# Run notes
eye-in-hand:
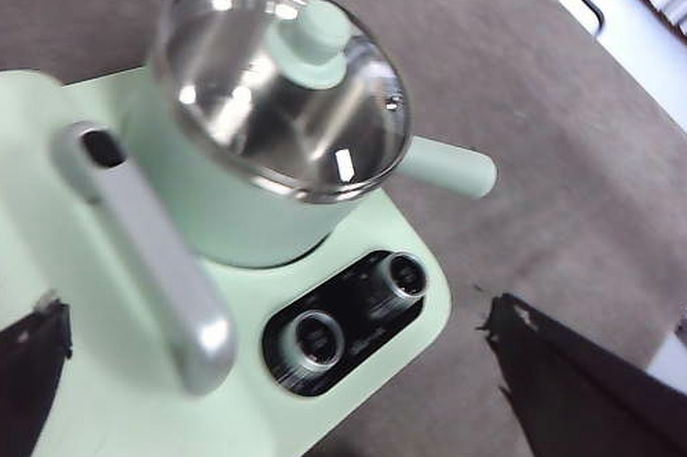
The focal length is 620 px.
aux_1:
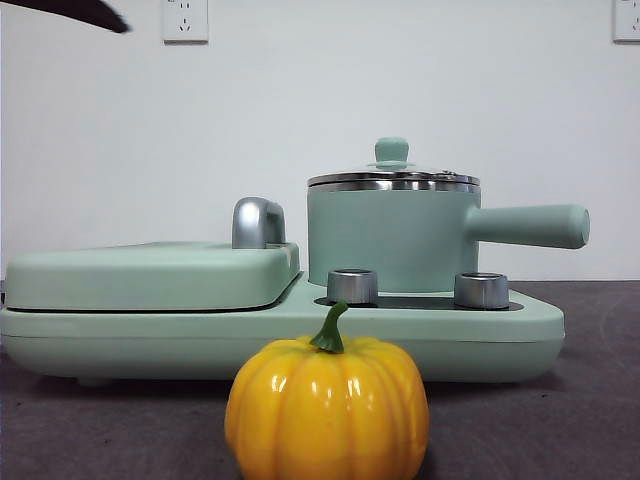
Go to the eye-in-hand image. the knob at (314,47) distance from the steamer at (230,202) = 9.1 centimetres
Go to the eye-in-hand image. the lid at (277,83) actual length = 15.2 centimetres
